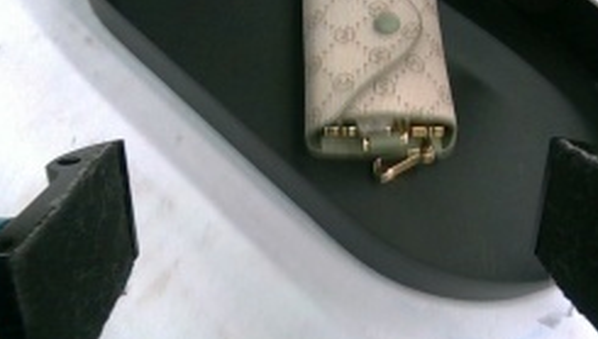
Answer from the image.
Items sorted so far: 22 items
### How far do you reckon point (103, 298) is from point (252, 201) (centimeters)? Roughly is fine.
The distance separating point (103, 298) and point (252, 201) is roughly 13 cm.

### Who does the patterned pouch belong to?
The photo doesn't show who owns it, so I can't tell.

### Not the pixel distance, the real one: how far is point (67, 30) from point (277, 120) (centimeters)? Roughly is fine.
The straight-line distance between point (67, 30) and point (277, 120) is 11 cm.

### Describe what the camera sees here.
A beige patterned pouch with a green snap button and gold-coloured metal hooks lies on a dark tray with rounded corners. The tray rests on a white surface with a few faint marks. Dark gripper fingers show at the left and right edges of the view.

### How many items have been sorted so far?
22 items

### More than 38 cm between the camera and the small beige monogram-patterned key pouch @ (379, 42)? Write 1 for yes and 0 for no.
0

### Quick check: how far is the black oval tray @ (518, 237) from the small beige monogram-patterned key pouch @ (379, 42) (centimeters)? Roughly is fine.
The 3D distance between the black oval tray @ (518, 237) and the small beige monogram-patterned key pouch @ (379, 42) comes to 10 cm.

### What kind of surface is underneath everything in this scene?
It is a white surface with some faint marks on it.

